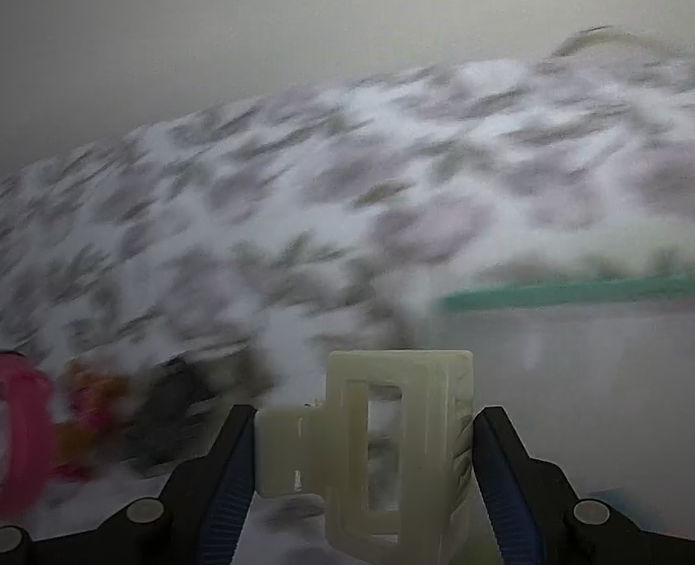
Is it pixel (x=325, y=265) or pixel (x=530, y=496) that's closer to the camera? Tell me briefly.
Pixel (x=530, y=496) sits closer.

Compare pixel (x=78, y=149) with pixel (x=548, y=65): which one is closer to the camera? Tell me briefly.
Pixel (x=548, y=65) is the nearer one.

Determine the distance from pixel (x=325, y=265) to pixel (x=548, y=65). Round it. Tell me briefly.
Estimated: 0.23m.

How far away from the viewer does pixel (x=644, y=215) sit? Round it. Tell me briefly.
Depth: 0.24m.

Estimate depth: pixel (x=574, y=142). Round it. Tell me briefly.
It's about 0.29m away.

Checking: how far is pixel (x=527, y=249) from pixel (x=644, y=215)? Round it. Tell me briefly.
Around 0.07m, point to point.

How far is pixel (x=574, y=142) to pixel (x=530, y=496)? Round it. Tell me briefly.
It's about 0.27m.

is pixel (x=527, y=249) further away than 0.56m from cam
No.

